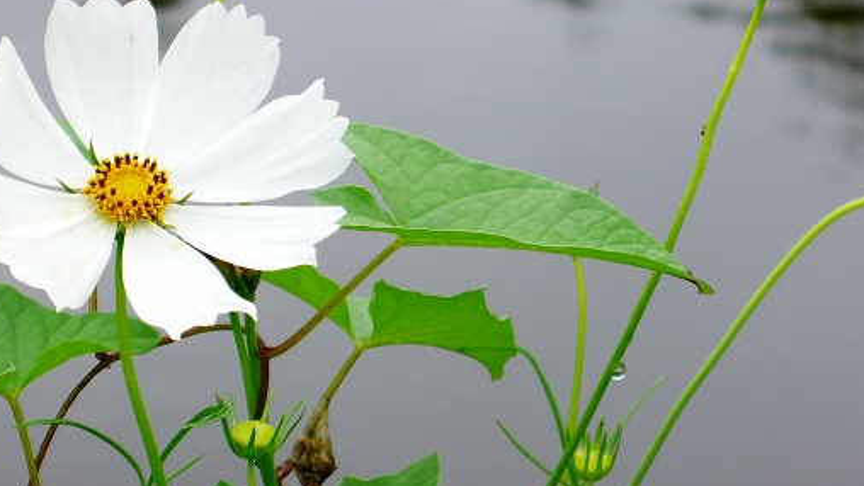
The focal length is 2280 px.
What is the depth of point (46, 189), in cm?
42.4
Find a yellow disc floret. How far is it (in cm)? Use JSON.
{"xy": [130, 189], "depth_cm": 42.2}
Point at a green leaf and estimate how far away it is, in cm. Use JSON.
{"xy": [485, 204], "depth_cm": 45.0}
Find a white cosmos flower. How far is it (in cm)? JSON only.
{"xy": [152, 160], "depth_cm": 43.0}
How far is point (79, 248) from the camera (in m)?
0.404
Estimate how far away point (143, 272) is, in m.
0.409
